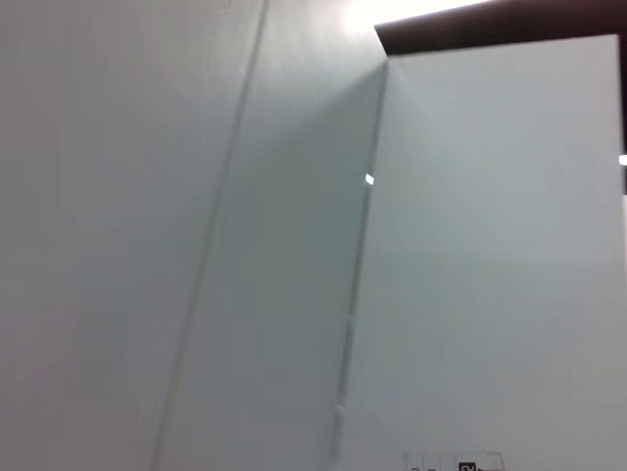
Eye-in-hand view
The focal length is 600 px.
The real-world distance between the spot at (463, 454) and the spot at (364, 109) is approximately 0.576 meters.
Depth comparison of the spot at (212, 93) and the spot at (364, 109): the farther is the spot at (364, 109).
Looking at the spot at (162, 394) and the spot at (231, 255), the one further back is the spot at (231, 255).
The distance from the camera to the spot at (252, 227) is 0.701 meters.
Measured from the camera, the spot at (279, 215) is 0.761 meters away.
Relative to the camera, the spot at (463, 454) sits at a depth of 0.820 meters.
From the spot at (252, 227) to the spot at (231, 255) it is 0.056 meters.
